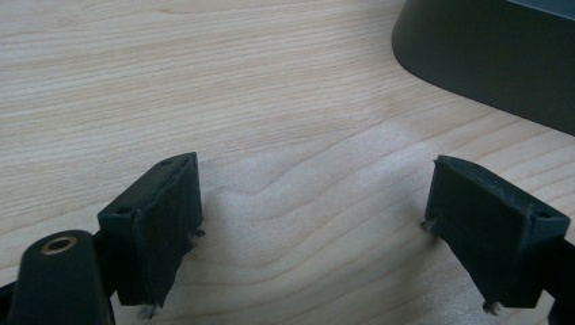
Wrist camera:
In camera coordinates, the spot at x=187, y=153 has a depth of 9.1 cm.
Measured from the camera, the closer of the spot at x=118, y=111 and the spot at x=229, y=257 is the spot at x=229, y=257.
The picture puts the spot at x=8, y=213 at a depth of 9.9 cm.
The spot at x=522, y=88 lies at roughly 10.9 cm from the camera.
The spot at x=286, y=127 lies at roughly 11.6 cm from the camera.
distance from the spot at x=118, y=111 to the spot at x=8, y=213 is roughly 5.0 cm
